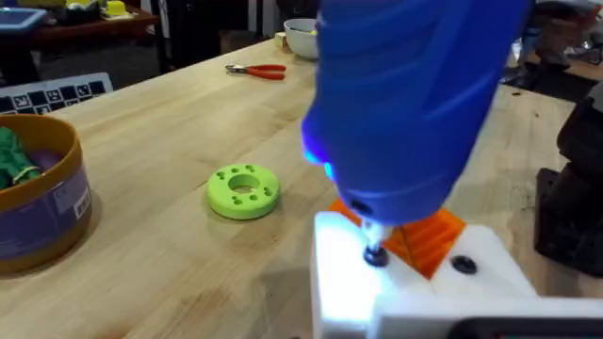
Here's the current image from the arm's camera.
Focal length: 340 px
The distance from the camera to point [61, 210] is 31.0 centimetres.
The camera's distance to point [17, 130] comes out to 35.6 centimetres.
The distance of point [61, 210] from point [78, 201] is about 2.1 centimetres.
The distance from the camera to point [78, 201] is 33.0 centimetres.
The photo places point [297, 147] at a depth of 53.2 centimetres.
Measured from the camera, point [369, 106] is 7.8 centimetres away.
